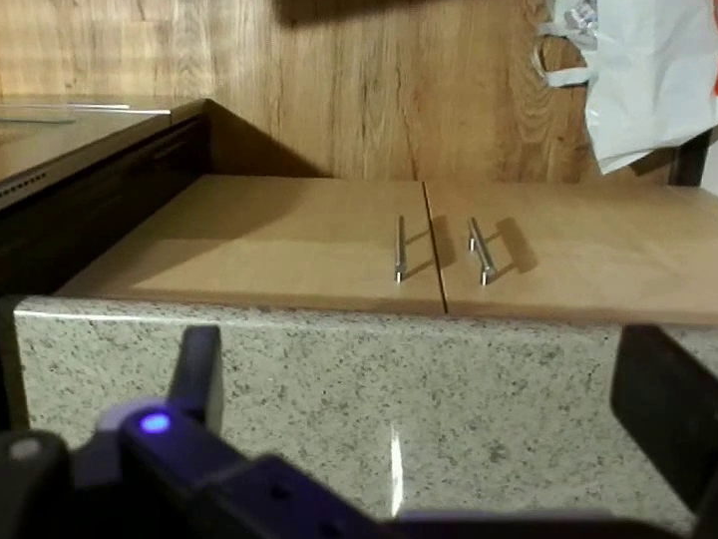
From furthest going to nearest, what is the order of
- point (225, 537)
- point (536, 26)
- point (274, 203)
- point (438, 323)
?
point (536, 26) → point (274, 203) → point (438, 323) → point (225, 537)

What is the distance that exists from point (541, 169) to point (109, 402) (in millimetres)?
1003

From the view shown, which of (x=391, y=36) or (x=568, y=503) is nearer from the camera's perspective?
(x=568, y=503)

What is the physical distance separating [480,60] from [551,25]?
142 millimetres

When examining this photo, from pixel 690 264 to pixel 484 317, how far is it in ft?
1.291

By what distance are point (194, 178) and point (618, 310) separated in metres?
0.804

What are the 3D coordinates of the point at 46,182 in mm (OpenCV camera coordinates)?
(-319, -89, 720)

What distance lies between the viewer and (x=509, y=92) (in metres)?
1.371

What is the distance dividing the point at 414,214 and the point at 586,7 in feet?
1.291

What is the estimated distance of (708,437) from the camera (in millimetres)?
134

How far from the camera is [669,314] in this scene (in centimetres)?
73.4

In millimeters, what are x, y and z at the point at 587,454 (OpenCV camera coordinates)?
(193, 158, 640)

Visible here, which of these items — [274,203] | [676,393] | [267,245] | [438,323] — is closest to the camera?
[676,393]

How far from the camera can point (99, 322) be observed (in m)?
0.614

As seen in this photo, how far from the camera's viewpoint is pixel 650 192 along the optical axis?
4.283ft

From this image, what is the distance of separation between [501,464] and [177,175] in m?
0.766

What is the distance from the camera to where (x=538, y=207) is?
3.838 ft

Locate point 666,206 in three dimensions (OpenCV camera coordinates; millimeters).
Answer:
(478, -99, 1204)

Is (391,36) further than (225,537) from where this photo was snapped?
Yes

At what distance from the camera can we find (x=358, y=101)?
4.538 feet

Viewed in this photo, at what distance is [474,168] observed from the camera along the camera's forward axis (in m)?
1.415

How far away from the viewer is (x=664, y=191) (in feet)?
4.290

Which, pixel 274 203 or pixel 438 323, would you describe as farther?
pixel 274 203
